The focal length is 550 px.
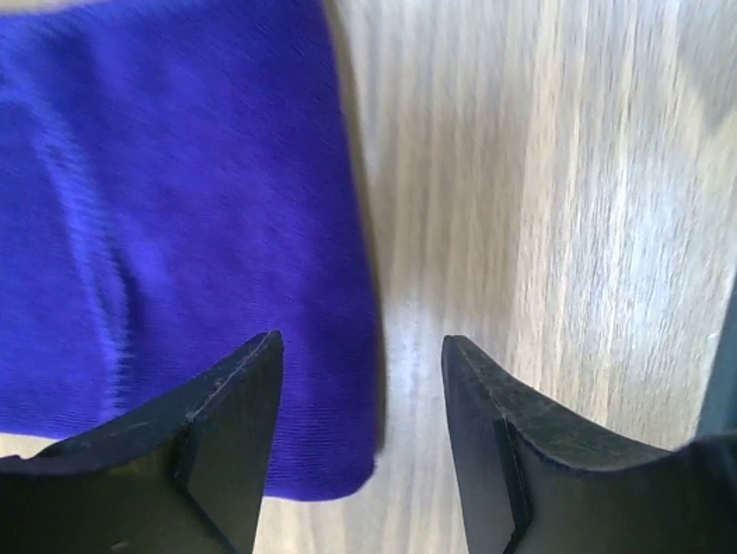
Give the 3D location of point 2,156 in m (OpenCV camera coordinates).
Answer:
(-0.129, -0.042, 0.194)

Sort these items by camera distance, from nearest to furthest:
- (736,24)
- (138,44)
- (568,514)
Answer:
1. (568,514)
2. (736,24)
3. (138,44)

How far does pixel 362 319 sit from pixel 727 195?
111 millimetres

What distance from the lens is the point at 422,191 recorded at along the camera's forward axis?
16.9 centimetres

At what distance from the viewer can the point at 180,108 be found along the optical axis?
165 mm

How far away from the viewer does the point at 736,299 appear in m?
0.156

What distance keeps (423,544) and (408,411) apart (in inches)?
2.32

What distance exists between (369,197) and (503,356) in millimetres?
68

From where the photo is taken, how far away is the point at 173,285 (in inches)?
7.24

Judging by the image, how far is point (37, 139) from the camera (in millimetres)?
188

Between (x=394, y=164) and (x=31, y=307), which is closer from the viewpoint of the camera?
(x=394, y=164)

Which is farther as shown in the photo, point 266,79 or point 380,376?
point 380,376

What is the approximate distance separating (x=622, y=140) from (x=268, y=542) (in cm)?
20.3

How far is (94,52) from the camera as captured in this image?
0.160 m

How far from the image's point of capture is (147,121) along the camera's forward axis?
171 mm

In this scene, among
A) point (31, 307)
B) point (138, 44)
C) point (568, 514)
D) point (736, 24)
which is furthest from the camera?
point (31, 307)

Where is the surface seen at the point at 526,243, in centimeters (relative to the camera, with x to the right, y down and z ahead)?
(4.8, -1.0, 16.6)

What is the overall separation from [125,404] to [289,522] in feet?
0.269

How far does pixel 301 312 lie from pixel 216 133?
0.059 m

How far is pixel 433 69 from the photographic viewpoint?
158 mm

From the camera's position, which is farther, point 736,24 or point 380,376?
point 380,376

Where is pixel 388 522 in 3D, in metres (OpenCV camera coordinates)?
(0.008, 0.095, 0.211)

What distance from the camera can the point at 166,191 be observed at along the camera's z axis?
17.5cm
